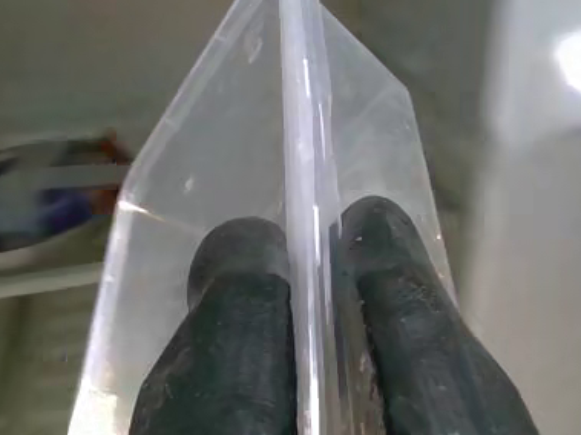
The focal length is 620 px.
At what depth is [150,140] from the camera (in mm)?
198

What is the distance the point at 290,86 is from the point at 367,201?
0.03 meters

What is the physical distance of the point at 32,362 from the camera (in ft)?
1.73

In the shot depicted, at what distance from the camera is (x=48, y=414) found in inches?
19.05

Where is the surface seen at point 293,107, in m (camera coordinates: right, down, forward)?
(0.000, -0.019, 0.107)

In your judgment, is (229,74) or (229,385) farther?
(229,74)

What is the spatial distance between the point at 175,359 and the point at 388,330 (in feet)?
0.07

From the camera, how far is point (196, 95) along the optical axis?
0.18 meters

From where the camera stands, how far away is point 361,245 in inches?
3.23

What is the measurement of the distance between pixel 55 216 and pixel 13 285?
0.05 m

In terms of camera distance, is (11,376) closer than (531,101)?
No

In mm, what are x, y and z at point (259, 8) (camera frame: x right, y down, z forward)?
(-8, -51, 149)

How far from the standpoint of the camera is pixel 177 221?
20.1cm

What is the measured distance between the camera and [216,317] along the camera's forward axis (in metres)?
0.07

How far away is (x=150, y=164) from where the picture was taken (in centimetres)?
20.2

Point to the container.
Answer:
(279, 123)

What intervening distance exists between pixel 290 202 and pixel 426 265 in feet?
0.08

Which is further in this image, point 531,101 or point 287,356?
point 531,101
